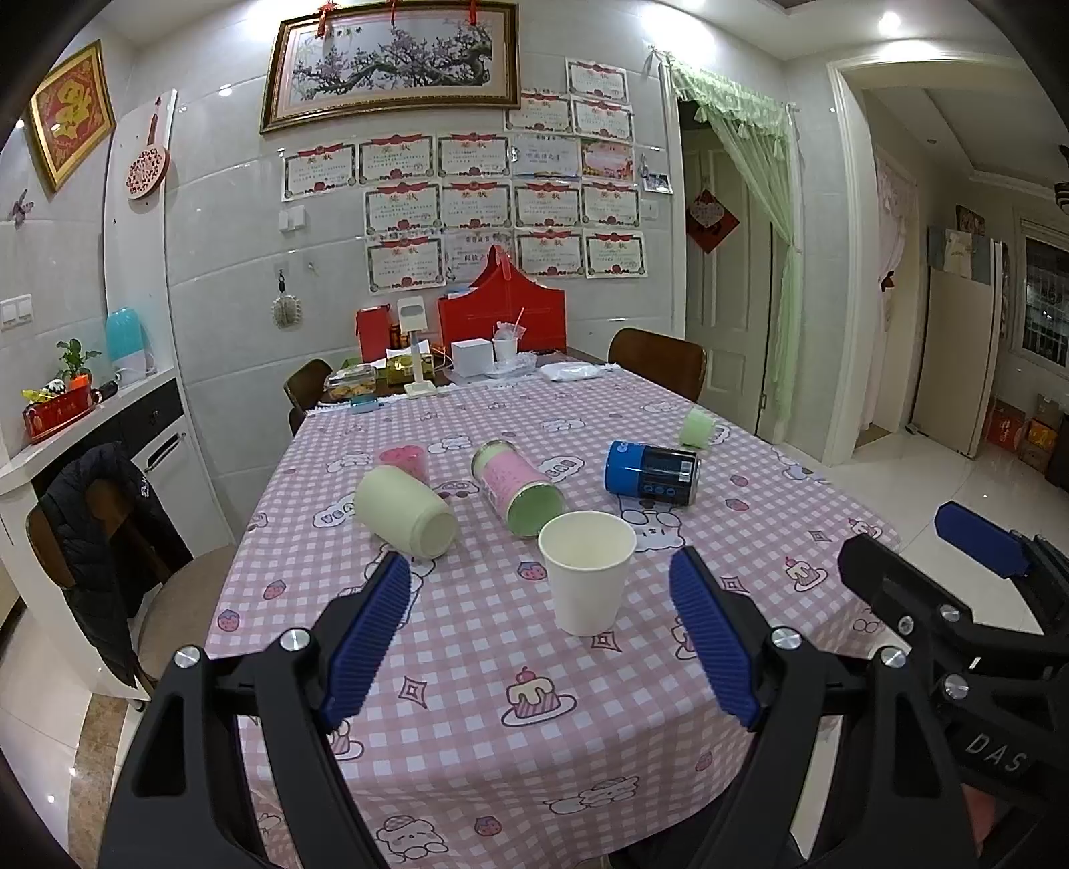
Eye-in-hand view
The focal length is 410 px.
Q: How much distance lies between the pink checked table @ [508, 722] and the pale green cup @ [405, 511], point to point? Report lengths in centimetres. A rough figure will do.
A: 22 cm
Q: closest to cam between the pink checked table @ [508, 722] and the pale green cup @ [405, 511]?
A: The pink checked table
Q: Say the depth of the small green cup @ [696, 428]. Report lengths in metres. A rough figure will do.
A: 0.60 m
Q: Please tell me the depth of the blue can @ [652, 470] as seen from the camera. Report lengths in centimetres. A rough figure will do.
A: 47 cm
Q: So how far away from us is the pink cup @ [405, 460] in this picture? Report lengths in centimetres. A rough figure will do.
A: 48 cm
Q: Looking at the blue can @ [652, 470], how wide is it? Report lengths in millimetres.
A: 65 mm
